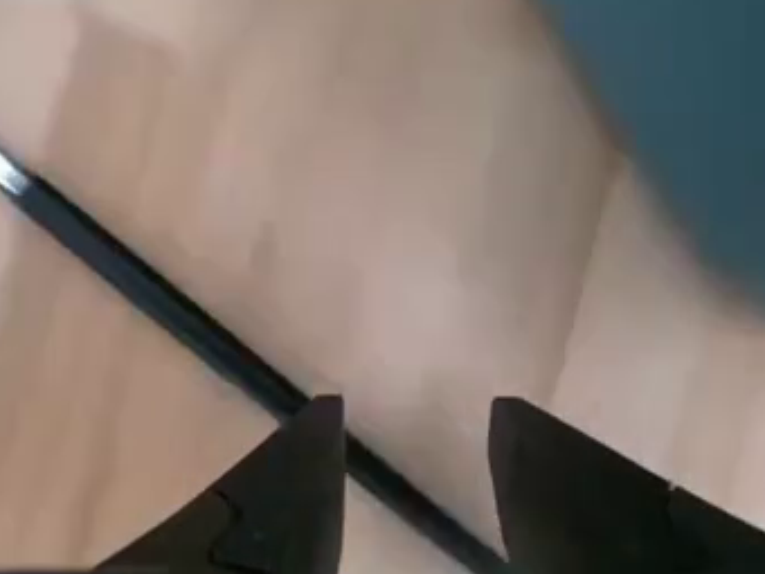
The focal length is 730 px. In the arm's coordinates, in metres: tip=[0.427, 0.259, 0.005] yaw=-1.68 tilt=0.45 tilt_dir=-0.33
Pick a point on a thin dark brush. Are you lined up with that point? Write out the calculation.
Thin dark brush: at (79, 246)
Spot straight below the gripper: (408, 429)
Gap right in the picture ≈ -0.053 m
Gap up in the picture ≈ 0.029 m
Picture right, in the arm's axes = (cos(yaw), sin(yaw)) = (cos(-1.68), sin(-1.68)) = (-0.109, -0.994)
Picture up, in the arm's axes = (-sin(yaw), cos(yaw)) = (0.994, -0.109)
Move = gap right * picture right + gap up * picture up = -0.053 * (-0.109, -0.994) + 0.029 * (0.994, -0.109) = (0.035, 0.050) m
Goal = tip + move = (0.427, 0.259) + (0.035, 0.050) = (0.462, 0.309) m
Distance to move = sqrt(0.035^2 + 0.050^2) = 0.061 m
Lined up (within 0.02 m)? 0.061 >= 0.02, so no
